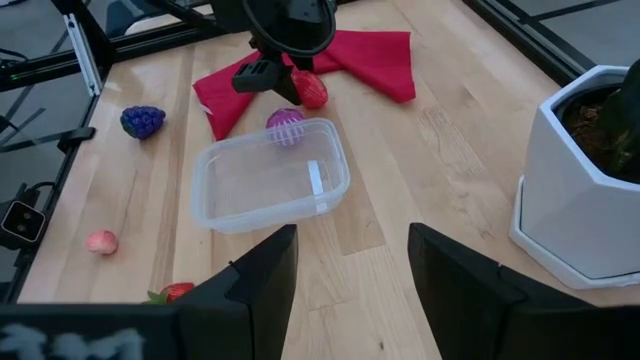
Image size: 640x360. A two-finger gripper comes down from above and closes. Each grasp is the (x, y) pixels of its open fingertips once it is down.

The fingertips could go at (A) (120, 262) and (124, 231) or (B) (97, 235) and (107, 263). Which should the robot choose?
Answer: B

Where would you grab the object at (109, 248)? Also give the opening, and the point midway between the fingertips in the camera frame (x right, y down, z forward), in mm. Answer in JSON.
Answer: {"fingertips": [[81, 251], [129, 240]], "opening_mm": 61, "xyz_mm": [-259, 79, 381]}

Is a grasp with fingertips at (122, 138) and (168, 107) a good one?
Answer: Yes

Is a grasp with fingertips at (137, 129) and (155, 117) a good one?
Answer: No

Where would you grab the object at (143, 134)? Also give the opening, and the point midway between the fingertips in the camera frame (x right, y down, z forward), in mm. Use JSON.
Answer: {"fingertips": [[121, 133], [168, 116]], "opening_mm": 76, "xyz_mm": [-279, -88, 504]}

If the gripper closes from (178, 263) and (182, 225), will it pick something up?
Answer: No

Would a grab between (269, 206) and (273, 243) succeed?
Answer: Yes

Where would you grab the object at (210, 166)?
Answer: [[318, 151], [351, 141]]

